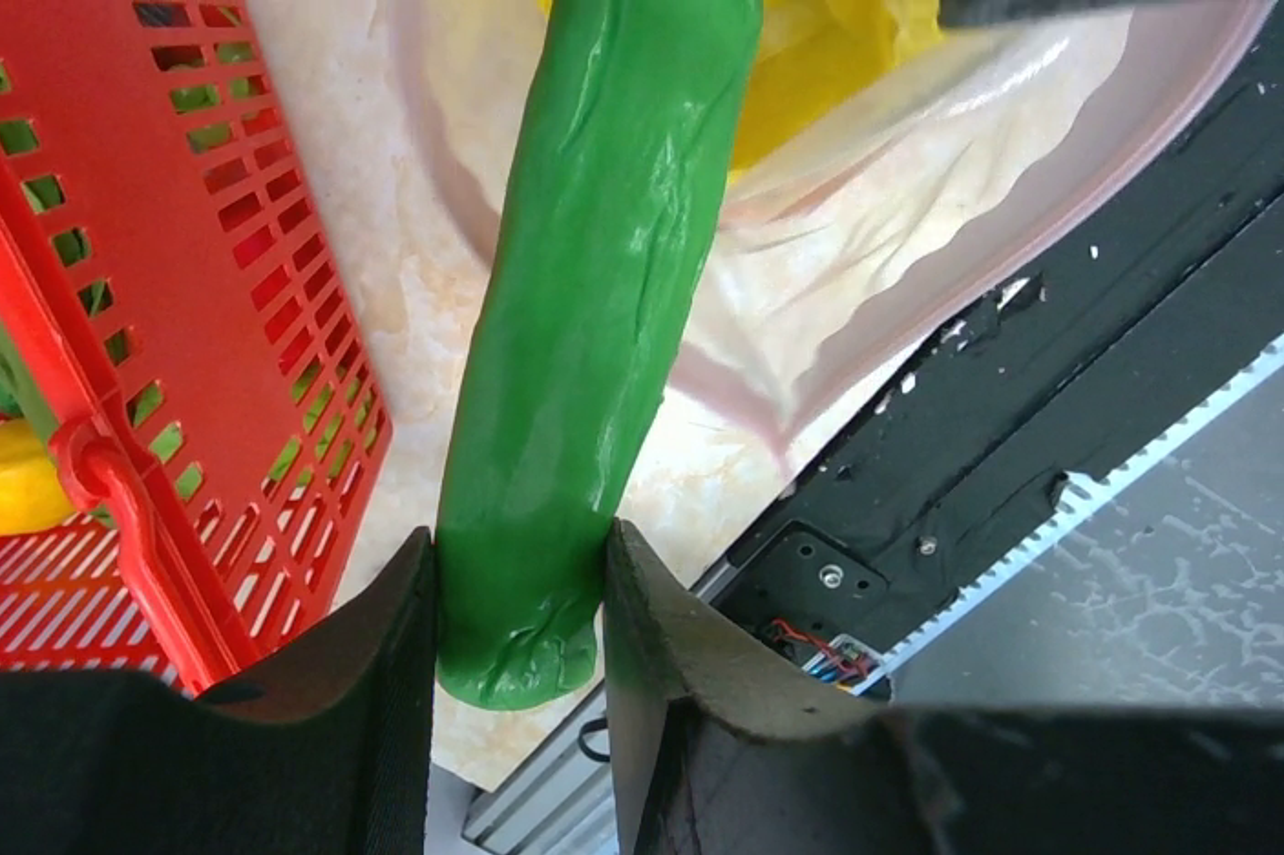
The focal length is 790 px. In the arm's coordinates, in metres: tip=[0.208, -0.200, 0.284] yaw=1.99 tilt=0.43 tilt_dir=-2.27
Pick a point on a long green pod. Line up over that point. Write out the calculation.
Long green pod: at (590, 313)
Where the gripper would land: (528, 541)
Error right in the picture ≈ 0.011 m
Error up in the picture ≈ 0.047 m
Picture right, in the arm's axes = (cos(yaw), sin(yaw)) = (cos(1.99), sin(1.99)) = (-0.407, 0.913)
Picture up, in the arm's axes = (-sin(yaw), cos(yaw)) = (-0.913, -0.407)
Move = error right × picture right + error up × picture up = 0.011 × (-0.407, 0.913) + 0.047 × (-0.913, -0.407) = (-0.047, -0.009) m
New position = tip + move = (0.208, -0.200) + (-0.047, -0.009) = (0.161, -0.209) m
Distance to move = √((-0.047)² + (-0.009)²) = 0.048 m
Lined up already (within 0.02 m)? 0.048 ≥ 0.02, so no
